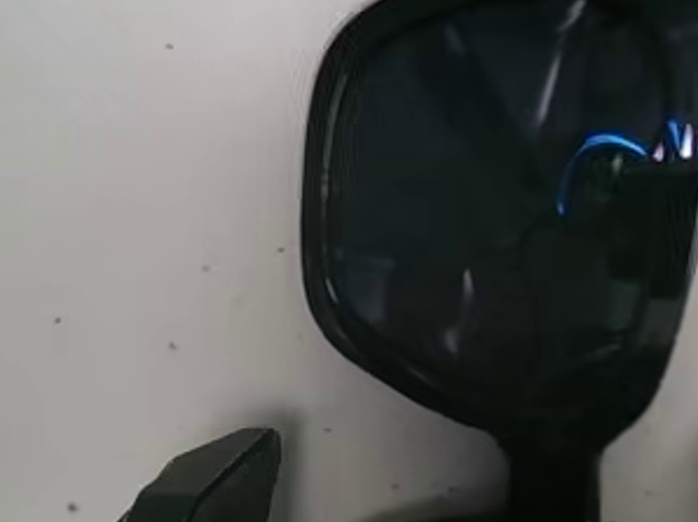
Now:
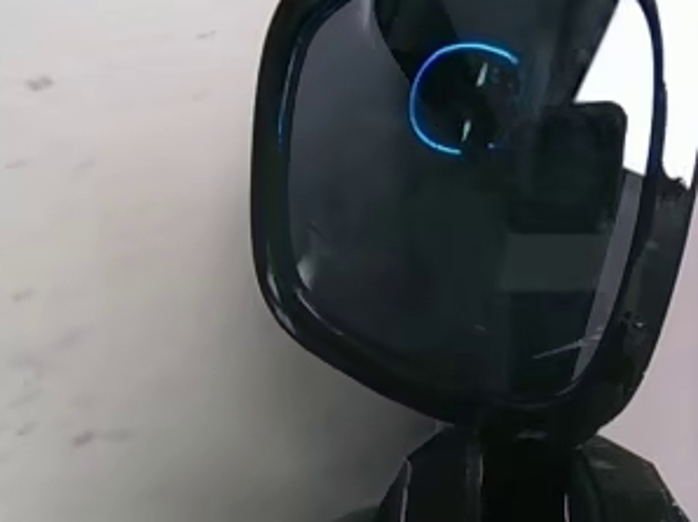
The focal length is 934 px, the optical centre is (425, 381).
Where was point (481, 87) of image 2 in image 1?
moved
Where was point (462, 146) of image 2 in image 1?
moved
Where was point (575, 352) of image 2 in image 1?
moved
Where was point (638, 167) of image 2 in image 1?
moved
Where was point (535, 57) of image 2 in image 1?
moved
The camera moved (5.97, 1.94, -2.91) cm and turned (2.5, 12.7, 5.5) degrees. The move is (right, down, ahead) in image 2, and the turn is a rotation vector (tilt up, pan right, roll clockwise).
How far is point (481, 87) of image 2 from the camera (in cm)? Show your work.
Match in image 1: it moved, so can't triangulate
Depth by eye: about 11.3 cm
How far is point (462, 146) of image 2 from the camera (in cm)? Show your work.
Match in image 1: it moved, so can't triangulate
Depth by eye: about 11.5 cm
